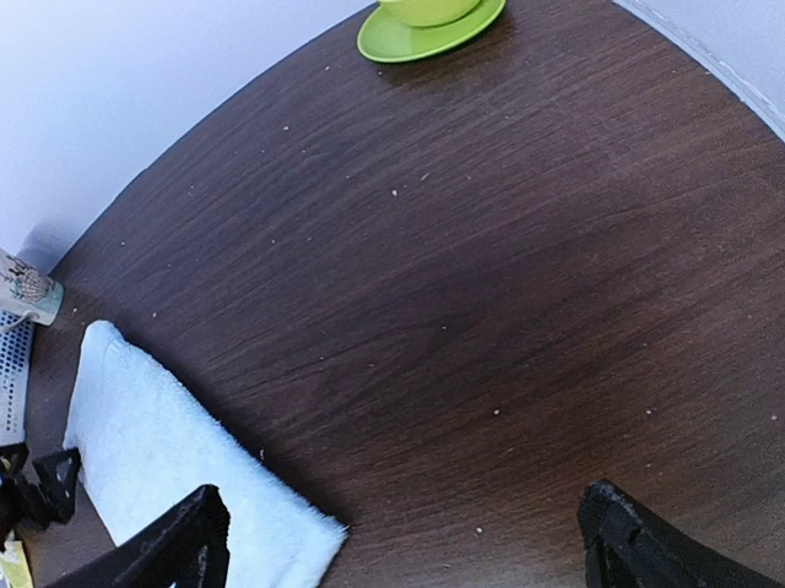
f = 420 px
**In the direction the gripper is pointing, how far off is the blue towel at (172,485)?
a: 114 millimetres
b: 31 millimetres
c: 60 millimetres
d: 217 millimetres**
a: 114 millimetres

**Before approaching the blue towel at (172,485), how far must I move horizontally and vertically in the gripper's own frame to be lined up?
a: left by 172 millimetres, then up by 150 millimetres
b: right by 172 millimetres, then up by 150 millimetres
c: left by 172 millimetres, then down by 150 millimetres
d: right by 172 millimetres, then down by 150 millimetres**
c: left by 172 millimetres, then down by 150 millimetres

